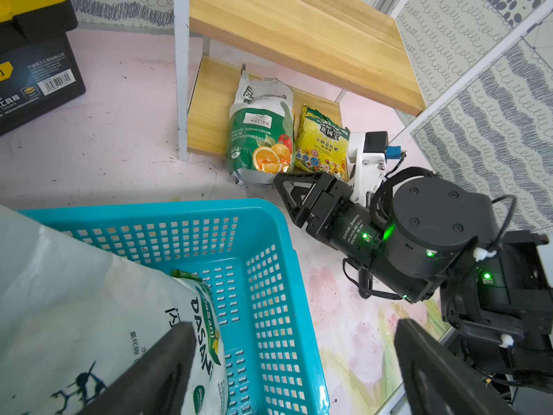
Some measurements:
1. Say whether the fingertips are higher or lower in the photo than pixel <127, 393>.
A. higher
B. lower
A
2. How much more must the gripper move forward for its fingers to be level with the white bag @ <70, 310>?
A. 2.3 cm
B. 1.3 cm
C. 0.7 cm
A
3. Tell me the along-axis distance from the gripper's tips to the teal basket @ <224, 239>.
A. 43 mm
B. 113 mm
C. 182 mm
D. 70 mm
C
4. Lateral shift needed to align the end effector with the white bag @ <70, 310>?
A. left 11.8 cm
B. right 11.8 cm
A
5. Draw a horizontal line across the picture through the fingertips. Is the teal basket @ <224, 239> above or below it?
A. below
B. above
B
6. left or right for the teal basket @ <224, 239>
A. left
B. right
A
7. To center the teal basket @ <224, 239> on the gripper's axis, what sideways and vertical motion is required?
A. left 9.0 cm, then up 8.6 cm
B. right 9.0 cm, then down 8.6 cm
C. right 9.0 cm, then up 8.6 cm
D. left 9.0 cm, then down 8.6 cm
D
